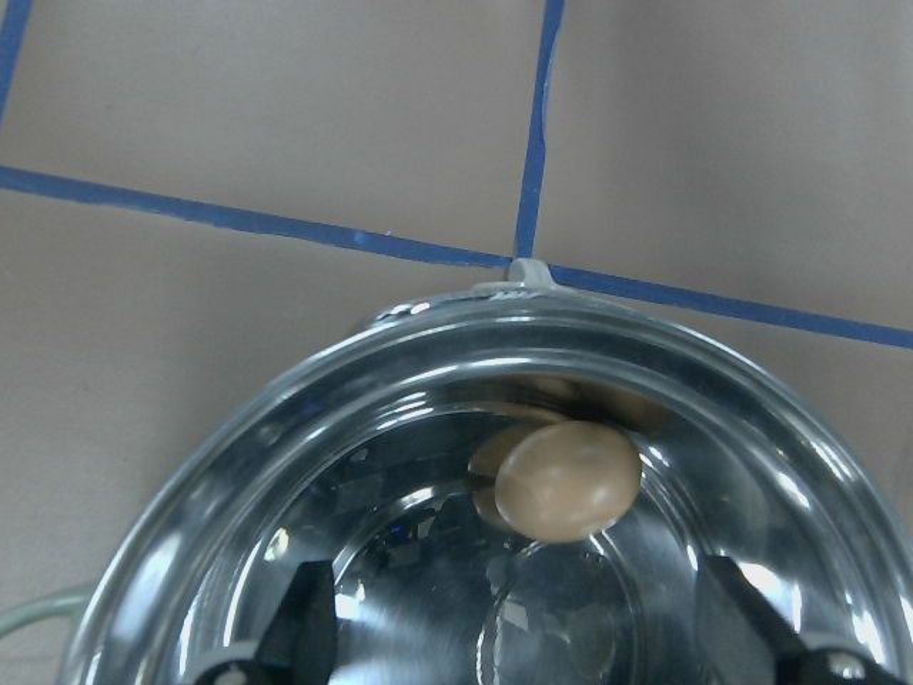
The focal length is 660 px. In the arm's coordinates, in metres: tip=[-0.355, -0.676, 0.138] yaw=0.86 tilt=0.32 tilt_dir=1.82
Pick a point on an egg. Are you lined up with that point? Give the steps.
Egg: at (568, 478)
Going straight down, the gripper lands at: (446, 530)
Offset right in the image ≈ 0.037 m
Offset up in the image ≈ 0.021 m
Image right, in the arm's axes = (cos(yaw), sin(yaw)) = (cos(0.86), sin(0.86)) = (0.652, 0.758)
Image up, in the arm's axes = (-sin(yaw), cos(yaw)) = (-0.758, 0.652)
Move = offset right × image right + offset up × image up = 0.037 × (0.652, 0.758) + 0.021 × (-0.758, 0.652) = (0.008, 0.042) m
Target = tip + move = (-0.355, -0.676) + (0.008, 0.042) = (-0.347, -0.634) m
Length of the move = √(0.008² + 0.042²) = 0.043 m
Lined up (within 0.02 m)? 0.043 ≥ 0.02, so no
